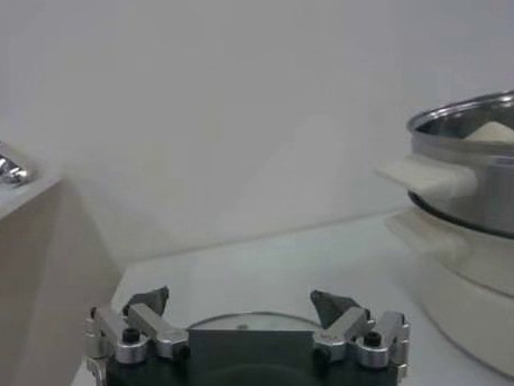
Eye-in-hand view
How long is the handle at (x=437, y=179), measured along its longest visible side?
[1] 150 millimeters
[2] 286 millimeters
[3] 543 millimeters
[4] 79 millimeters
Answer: [4] 79 millimeters
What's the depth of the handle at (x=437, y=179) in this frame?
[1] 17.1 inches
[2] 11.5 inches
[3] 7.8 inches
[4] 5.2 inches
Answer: [2] 11.5 inches
